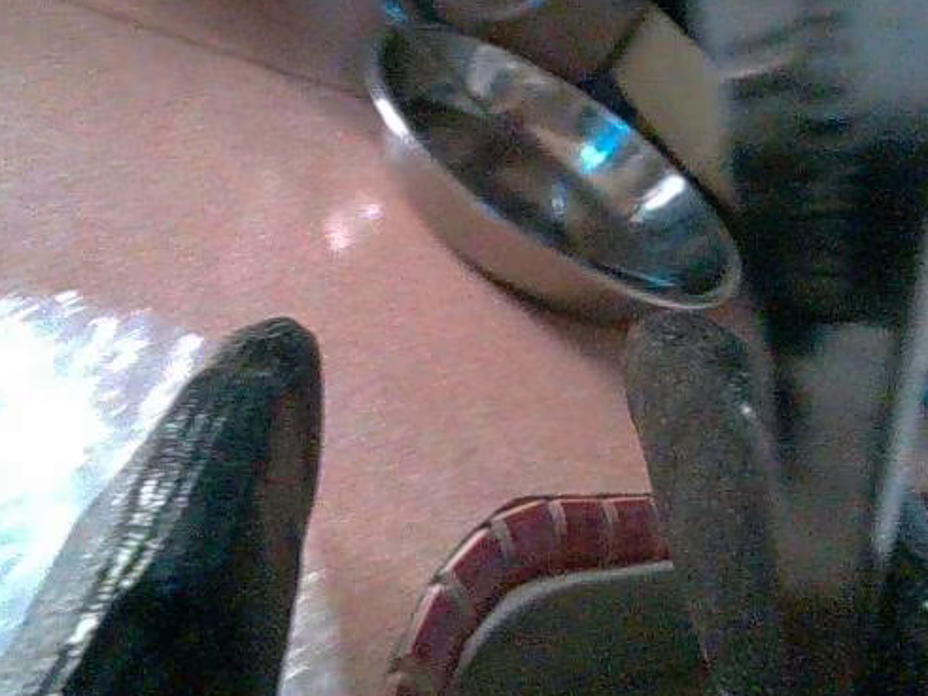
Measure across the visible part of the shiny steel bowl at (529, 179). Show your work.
Real size ≈ 14.5 cm
Edges: (371, 67), (708, 305)
Size in the image = √((708 - 371)² + (305 - 67)²) = 413 px
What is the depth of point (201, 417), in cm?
6.9
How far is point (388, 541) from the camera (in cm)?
16.8
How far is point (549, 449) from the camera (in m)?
0.22
